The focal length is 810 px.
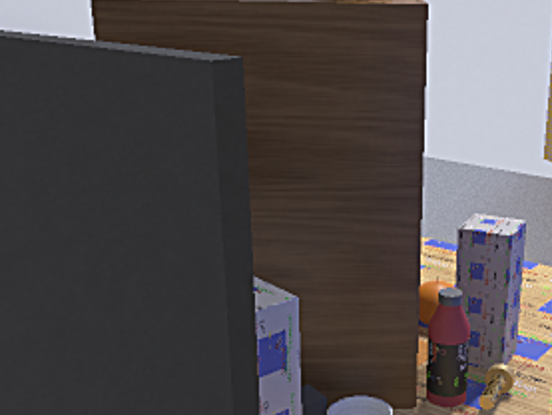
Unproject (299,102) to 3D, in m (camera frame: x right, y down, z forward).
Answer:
(0.029, -0.114, 0.903)

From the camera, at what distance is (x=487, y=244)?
3.409 ft

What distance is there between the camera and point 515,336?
1.115 metres

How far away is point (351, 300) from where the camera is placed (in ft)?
3.162

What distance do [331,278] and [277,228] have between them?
8.7 centimetres

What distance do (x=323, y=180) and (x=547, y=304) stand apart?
0.571 metres

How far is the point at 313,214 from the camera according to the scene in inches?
36.92

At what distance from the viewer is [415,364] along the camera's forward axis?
3.227 ft

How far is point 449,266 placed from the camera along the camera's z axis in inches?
58.06

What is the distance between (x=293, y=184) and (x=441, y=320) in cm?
24.9

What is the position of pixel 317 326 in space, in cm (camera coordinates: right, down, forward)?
(5.2, 14.5, 97.8)

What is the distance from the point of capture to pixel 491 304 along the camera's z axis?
105.8cm

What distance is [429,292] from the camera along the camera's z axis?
1201 mm
